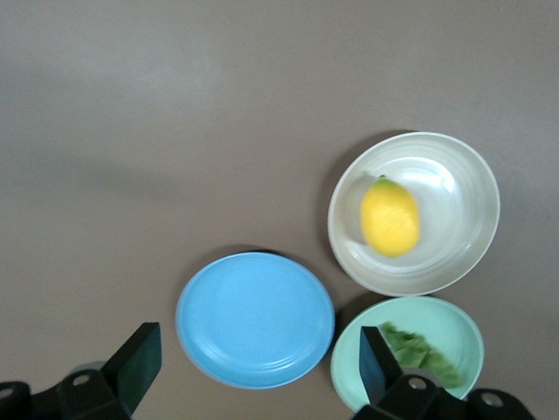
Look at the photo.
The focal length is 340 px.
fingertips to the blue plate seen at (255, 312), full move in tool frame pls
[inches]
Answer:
It's 1.0in to the left, 3.6in down and 10.7in forward in the gripper's frame.
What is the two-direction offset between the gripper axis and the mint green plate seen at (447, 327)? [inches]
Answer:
Move 8.9in to the right and 4.3in down.
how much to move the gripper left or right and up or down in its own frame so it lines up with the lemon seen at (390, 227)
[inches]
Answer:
Aligning the claw with the lemon seen at (390, 227) in the gripper's frame takes 4.8in to the right and 1.2in up.
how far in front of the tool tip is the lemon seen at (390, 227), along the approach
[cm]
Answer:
Approx. 19.2cm.
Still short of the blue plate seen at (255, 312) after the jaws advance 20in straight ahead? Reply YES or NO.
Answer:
NO.
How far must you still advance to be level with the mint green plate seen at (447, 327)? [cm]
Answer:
Around 26.7cm forward.
